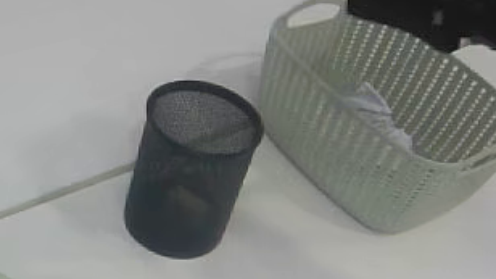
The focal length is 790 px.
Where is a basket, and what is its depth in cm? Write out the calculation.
Position in the image: (461, 124)
Edge pixels: (273, 27), (471, 192)
Size in pixels = √((471 − 273)² + (192 − 27)²) = 258 px
Real size ≈ 21.3 cm
Distance = focal length × real size ÷ size in pixels = 790 × 21.3 ÷ 258 = 65.2 cm
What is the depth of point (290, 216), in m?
0.651
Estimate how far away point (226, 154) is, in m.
0.520
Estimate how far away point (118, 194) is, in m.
0.623
